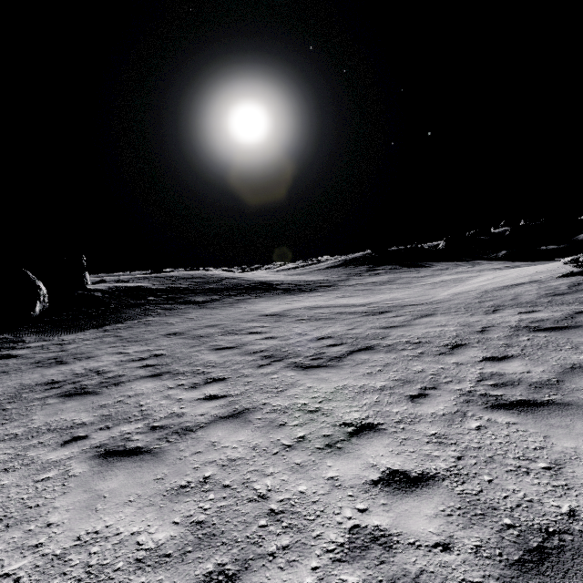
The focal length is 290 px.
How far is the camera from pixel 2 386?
8.65 meters

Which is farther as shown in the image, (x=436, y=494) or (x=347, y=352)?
(x=347, y=352)

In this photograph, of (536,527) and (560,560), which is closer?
(560,560)

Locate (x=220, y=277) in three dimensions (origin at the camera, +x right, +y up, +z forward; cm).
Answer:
(-764, 153, 3156)

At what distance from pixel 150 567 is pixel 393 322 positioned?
9572mm

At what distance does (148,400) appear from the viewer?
6.33 m

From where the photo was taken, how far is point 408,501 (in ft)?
9.12

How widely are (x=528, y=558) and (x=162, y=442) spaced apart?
4.44 metres

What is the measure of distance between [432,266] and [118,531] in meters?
33.5

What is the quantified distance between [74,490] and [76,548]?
110cm

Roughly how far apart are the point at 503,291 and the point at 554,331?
19.1 ft

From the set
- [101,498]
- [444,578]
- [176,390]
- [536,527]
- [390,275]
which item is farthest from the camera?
[390,275]

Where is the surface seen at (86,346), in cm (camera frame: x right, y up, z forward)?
(-889, -238, 1261)

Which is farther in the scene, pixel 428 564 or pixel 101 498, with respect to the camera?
pixel 101 498

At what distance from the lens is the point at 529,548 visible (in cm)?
220

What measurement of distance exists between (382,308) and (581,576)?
12.0 m

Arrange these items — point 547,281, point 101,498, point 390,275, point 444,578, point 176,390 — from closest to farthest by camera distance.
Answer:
point 444,578 < point 101,498 < point 176,390 < point 547,281 < point 390,275

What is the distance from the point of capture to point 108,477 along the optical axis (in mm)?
3785

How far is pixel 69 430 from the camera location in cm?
538

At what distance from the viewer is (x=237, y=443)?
4.21 m

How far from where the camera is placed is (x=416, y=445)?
11.8 feet

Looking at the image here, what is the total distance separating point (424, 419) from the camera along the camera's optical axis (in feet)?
13.6

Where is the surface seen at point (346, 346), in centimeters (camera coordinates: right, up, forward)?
(161, -161, 849)
